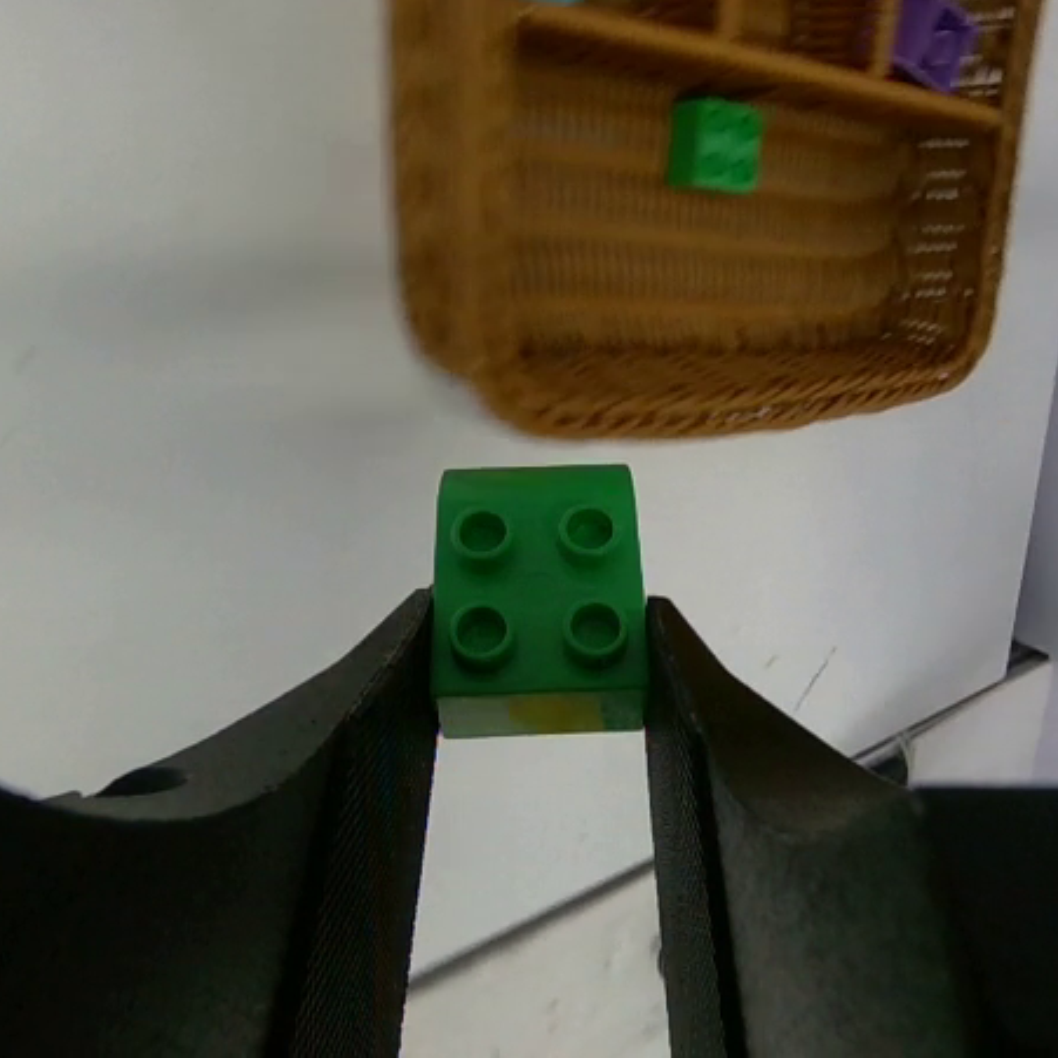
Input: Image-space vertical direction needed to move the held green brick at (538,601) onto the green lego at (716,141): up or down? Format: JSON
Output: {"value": "up"}
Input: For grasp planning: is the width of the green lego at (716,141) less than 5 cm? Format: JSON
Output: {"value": true}
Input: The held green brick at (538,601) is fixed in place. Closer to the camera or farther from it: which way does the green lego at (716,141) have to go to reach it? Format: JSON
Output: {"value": "closer"}
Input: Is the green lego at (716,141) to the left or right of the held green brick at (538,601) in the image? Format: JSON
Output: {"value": "right"}
